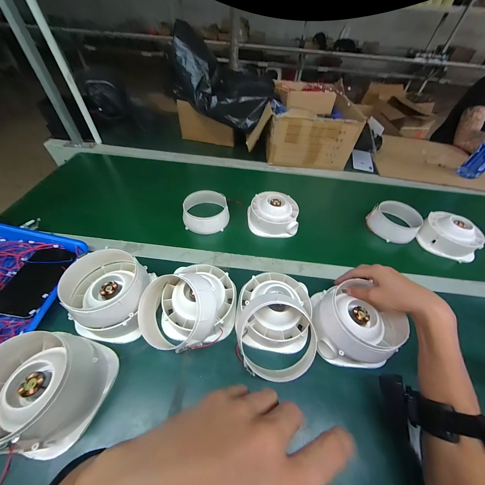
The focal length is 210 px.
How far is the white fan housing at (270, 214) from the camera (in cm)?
57.5
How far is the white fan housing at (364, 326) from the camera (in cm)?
36.4
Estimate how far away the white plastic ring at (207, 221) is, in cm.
55.4
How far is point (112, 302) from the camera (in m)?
0.33
